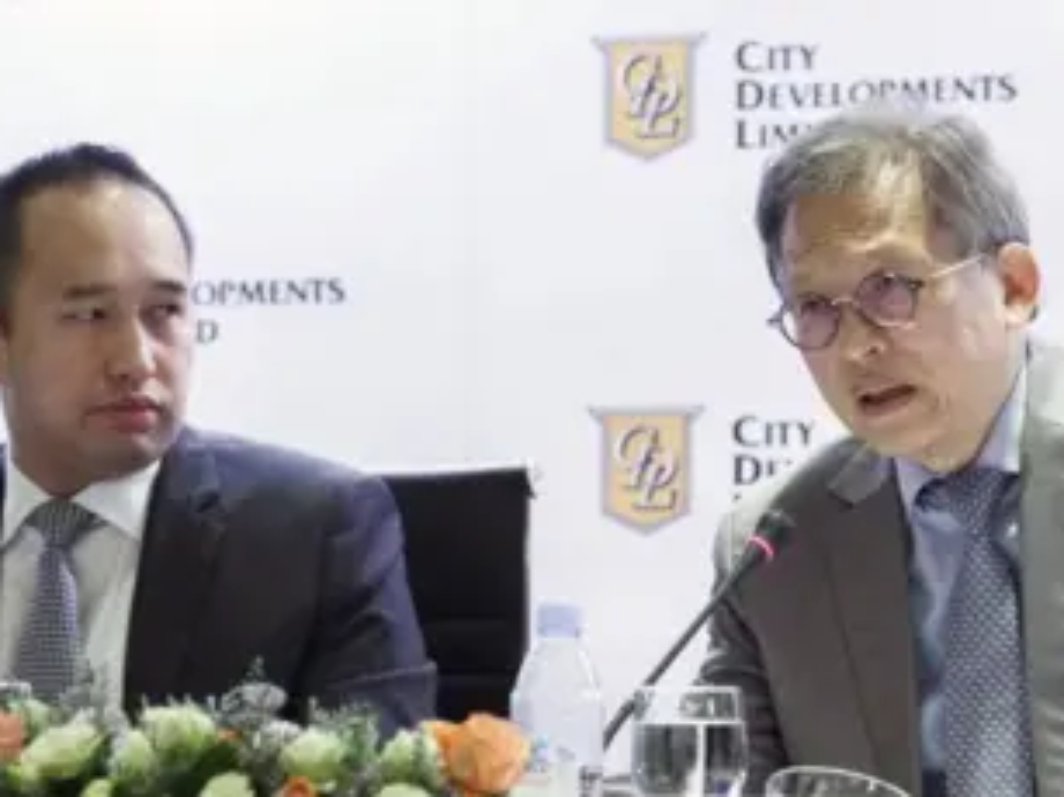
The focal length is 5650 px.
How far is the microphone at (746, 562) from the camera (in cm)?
375.6
